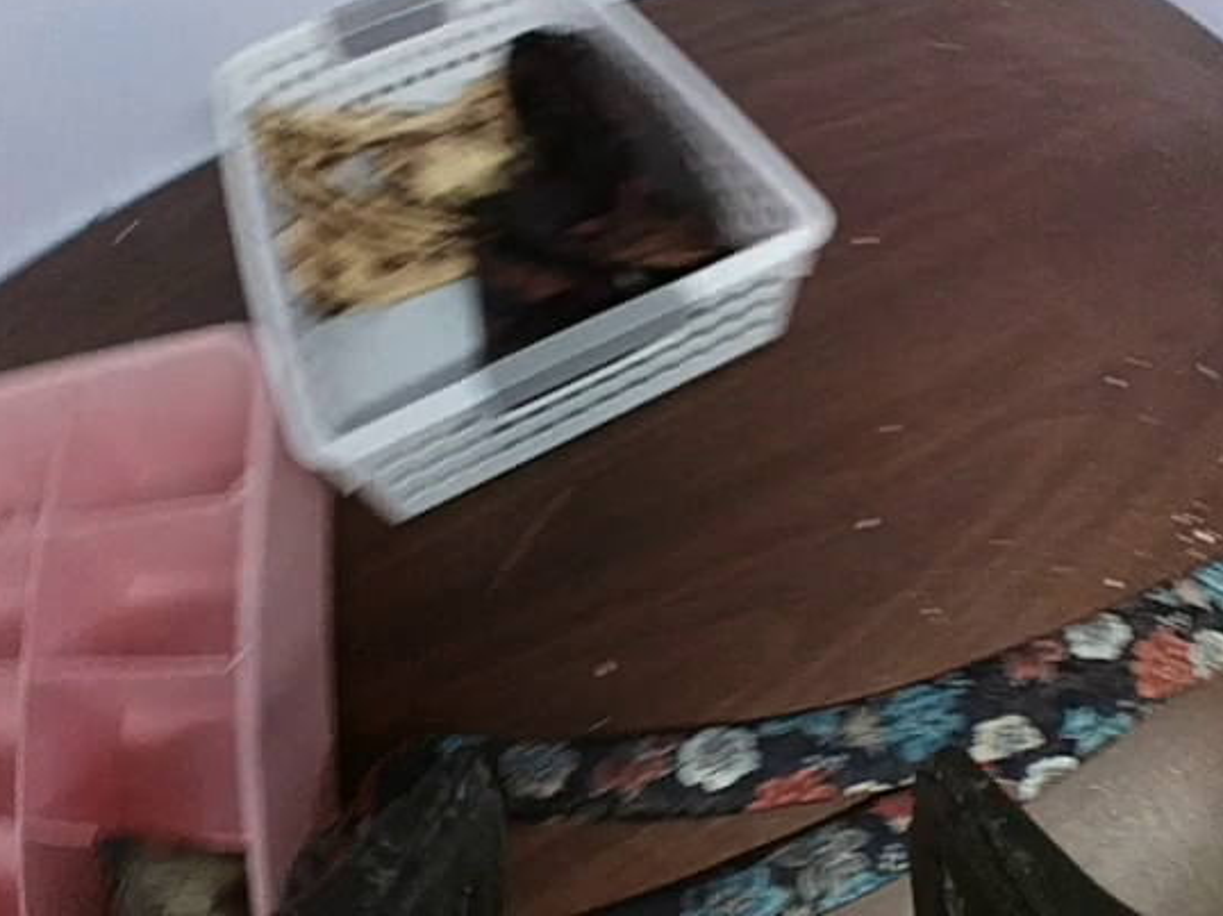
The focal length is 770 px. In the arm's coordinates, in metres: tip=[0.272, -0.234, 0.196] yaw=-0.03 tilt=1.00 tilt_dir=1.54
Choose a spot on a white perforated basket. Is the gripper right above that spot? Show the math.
White perforated basket: at (460, 405)
Spot straight below the gripper: (701, 821)
Gap right in the image ≈ -0.080 m
Gap up in the image ≈ 0.122 m
Image right, in the arm's axes = (cos(yaw), sin(yaw)) = (cos(-0.03), sin(-0.03)) = (1.000, -0.030)
Image up, in the arm's axes = (-sin(yaw), cos(yaw)) = (0.030, 1.000)
Move = gap right · image right + gap up · image up = -0.080 · (1.000, -0.030) + 0.122 · (0.030, 1.000) = (-0.076, 0.124) m
Goal = tip + move = (0.272, -0.234) + (-0.076, 0.124) = (0.196, -0.110) m
Length of the move = √((-0.076)² + 0.124²) = 0.145 m
Lined up (within 0.02 m)? 0.145 ≥ 0.02, so no
